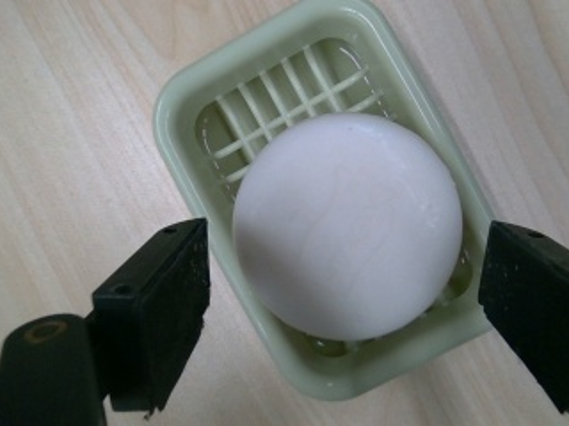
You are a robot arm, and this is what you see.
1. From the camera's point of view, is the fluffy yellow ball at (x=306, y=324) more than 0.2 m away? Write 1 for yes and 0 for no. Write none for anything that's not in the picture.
none
2. Give a pixel on the round white ball, and its distance along the optical axis in m. Write none for anything that's not in the picture.
(x=347, y=220), 0.104 m
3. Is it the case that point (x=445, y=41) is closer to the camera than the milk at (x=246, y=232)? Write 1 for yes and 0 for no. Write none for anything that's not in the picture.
none
